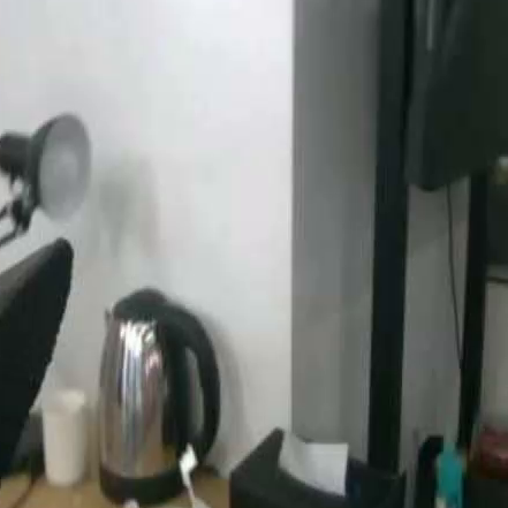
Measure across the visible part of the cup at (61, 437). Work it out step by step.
Real size ~ 6.8 cm
Opposite edges: (43, 437), (86, 437)
Size in pixels = 86 - 43 = 43 px
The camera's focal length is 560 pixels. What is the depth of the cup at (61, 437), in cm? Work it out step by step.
Depth = focal length * real size / size in pixels = 560 * 6.8 / 43 = 88.6 cm
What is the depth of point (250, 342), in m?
0.879
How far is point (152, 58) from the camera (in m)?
0.928
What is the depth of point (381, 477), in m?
0.747
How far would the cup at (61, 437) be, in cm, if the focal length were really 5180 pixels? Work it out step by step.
Depth = focal length * real size / size in pixels = 5180 * 6.8 / 43 = 819.2 cm
